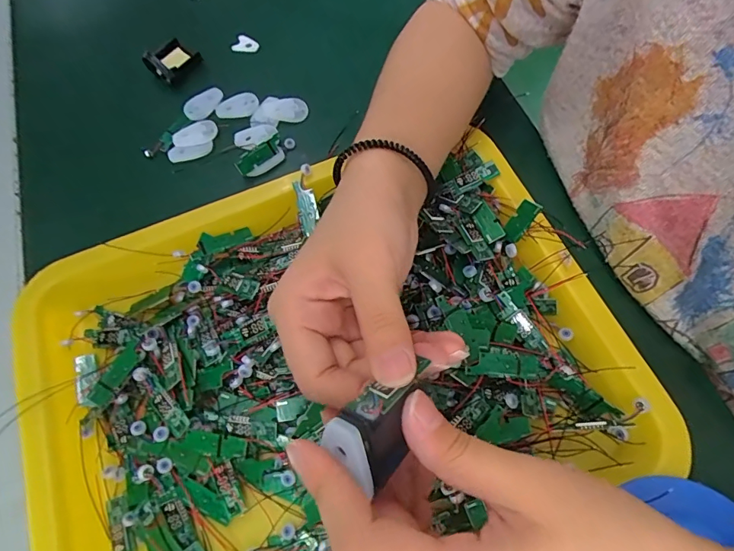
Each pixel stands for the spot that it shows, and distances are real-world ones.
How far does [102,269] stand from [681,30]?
0.340 metres

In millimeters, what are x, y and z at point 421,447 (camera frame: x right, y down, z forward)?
(19, 59, 151)

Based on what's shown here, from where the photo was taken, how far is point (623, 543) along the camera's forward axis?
0.134 meters

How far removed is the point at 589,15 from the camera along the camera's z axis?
231mm

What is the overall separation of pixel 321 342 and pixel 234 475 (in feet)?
0.393

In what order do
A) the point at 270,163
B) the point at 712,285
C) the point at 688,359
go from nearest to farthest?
the point at 712,285 < the point at 688,359 < the point at 270,163

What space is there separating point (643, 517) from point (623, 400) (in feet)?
0.377

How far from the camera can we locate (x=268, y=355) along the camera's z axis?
0.265 m

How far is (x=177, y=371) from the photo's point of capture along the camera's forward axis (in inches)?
10.32

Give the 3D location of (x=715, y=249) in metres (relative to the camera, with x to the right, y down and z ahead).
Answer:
(0.172, -0.013, 0.219)

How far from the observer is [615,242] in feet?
0.889

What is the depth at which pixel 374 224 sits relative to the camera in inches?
7.59

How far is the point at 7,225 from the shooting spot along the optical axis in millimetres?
337

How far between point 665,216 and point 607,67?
0.089 m

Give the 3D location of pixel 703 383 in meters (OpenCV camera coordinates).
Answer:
(0.195, 0.063, 0.257)

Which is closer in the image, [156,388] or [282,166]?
[156,388]

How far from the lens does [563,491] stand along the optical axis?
14.3cm

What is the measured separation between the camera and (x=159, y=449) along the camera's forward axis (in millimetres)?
250

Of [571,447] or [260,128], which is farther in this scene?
[260,128]

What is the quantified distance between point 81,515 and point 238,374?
4.52 inches

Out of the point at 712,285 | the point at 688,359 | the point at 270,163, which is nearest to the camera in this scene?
the point at 712,285

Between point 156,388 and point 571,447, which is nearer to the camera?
point 571,447

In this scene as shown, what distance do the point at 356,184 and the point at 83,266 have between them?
0.638 feet
